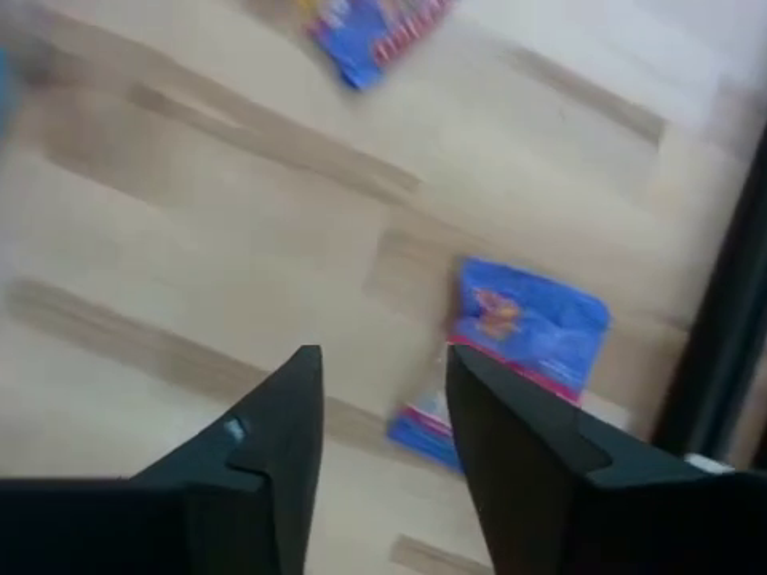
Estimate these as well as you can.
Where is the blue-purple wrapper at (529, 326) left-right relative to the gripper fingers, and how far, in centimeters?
right by 6.7 centimeters
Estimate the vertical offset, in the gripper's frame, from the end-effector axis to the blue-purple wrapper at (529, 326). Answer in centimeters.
down by 4.0 centimeters
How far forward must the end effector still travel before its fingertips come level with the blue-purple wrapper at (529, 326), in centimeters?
approx. 10.8 centimeters
